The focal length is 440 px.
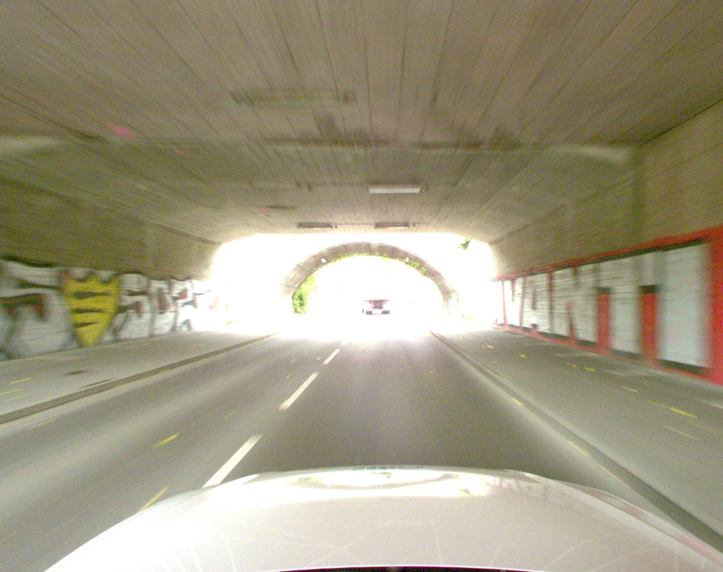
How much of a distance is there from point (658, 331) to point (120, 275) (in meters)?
15.0

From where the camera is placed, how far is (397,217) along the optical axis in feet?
60.3

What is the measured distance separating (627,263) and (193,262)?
16803 mm

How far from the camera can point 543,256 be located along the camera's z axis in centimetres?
1513

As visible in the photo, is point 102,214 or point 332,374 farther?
point 102,214

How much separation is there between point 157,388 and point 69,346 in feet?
20.1

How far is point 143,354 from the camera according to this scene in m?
12.0

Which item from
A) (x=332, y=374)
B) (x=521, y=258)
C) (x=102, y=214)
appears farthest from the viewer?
(x=521, y=258)

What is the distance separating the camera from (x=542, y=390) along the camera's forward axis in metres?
6.65

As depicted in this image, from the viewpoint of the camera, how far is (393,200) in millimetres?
15043

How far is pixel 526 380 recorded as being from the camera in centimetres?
752

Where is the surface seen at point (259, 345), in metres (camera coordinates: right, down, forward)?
(-3.52, 2.07, 15.52)

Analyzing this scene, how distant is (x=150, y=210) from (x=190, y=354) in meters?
5.65

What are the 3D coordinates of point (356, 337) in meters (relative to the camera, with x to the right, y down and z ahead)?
(-0.14, 2.08, 18.01)

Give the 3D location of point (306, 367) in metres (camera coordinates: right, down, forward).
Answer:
(-1.24, 1.86, 10.19)

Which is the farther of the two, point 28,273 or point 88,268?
point 88,268

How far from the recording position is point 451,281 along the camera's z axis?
31.9 m

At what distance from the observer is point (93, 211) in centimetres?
1329

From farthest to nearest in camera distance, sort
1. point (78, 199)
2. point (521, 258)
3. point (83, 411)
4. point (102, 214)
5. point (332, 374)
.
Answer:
point (521, 258) > point (102, 214) > point (78, 199) > point (332, 374) > point (83, 411)

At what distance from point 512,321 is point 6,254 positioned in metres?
16.9

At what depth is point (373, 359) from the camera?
1146 centimetres

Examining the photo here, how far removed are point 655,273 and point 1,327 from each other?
554 inches
